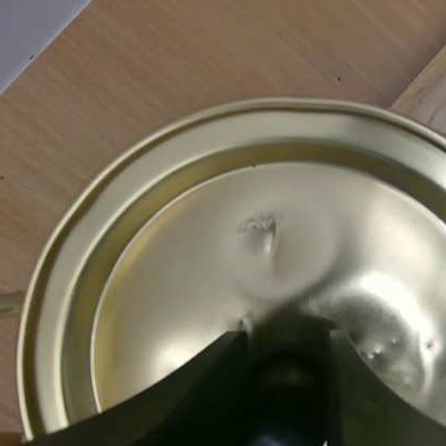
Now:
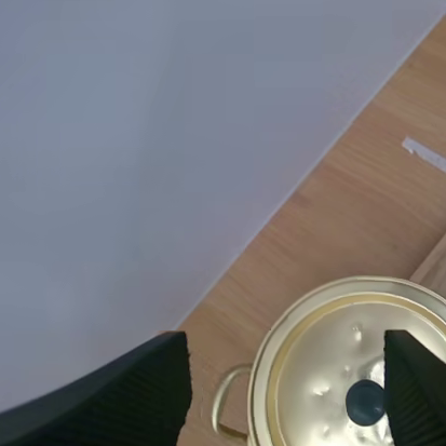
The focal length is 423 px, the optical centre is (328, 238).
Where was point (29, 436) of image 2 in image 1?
on the gripper
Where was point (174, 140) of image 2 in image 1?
out of view
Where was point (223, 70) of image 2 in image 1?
out of view
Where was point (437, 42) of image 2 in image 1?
out of view
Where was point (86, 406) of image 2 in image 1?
on the gripper
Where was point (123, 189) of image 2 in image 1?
out of view
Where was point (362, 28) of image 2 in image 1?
out of view
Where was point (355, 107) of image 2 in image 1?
out of view
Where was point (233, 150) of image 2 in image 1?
out of view
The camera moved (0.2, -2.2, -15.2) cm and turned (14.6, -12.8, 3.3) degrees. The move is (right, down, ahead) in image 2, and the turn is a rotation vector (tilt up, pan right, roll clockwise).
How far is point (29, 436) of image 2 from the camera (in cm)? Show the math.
In image 1: it moves with the camera, so can't triangulate
Estimated depth ≈ 6.2 cm
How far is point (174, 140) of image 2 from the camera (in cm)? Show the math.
In image 1: out of view, so can't triangulate
Estimated depth ≈ 26.9 cm
